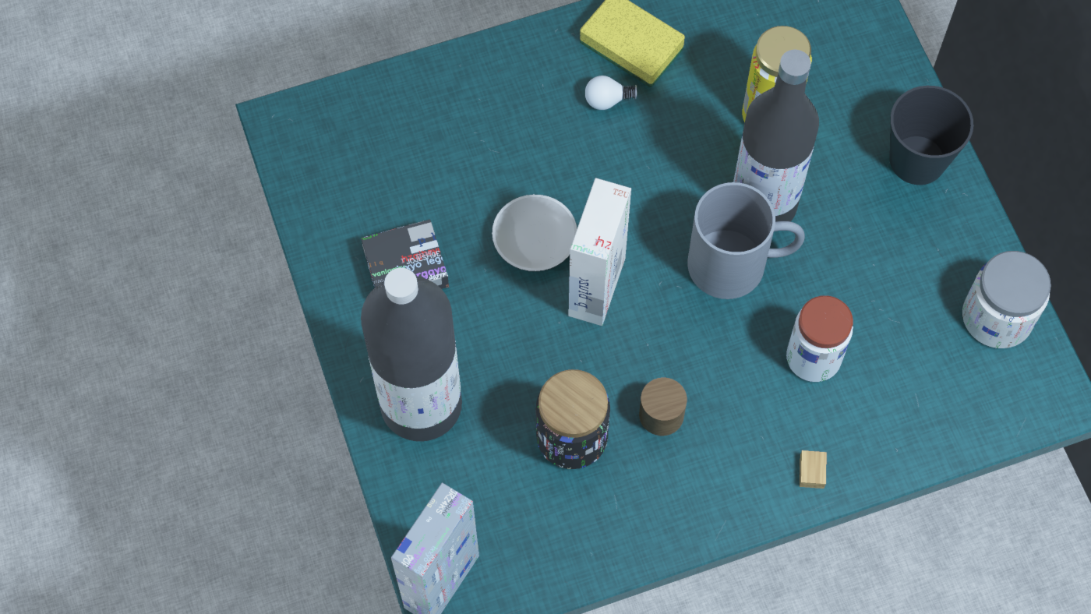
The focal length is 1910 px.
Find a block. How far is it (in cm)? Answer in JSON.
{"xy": [813, 469], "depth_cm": 201.0}
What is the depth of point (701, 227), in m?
2.100
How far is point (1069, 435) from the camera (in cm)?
204.1
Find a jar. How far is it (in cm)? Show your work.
Location: (820, 338)
Edges: (793, 329), (846, 347)
Span in the image = sqrt((846 - 793)**2 + (347 - 329)**2) = 56 px
True span ~ 5.8 cm
Distance = focal length * true span / span in the image = 1910 * 5.8 / 56 = 197.8 cm
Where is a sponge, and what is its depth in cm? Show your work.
Location: (632, 40)
Edges: (593, 14), (671, 63)
Span in the image = sqrt((671 - 593)**2 + (63 - 14)**2) = 92 px
True span ~ 10.9 cm
Distance = focal length * true span / span in the image = 1910 * 10.9 / 92 = 226.3 cm
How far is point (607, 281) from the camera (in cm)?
200.9
